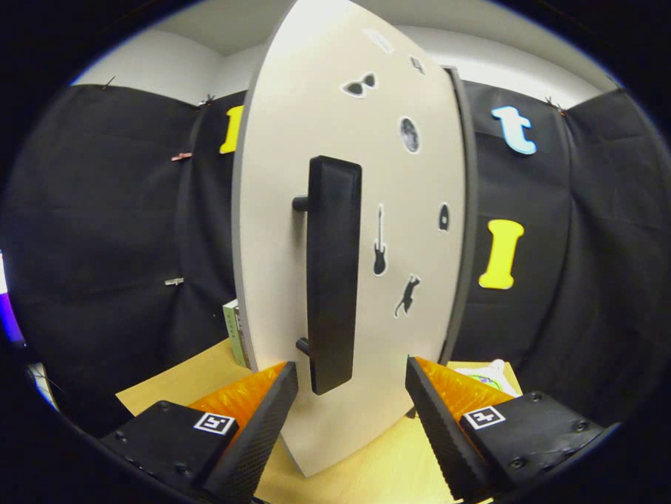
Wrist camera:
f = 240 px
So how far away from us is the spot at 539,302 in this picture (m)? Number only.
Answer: 0.637
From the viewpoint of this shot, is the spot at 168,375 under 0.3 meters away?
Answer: No.
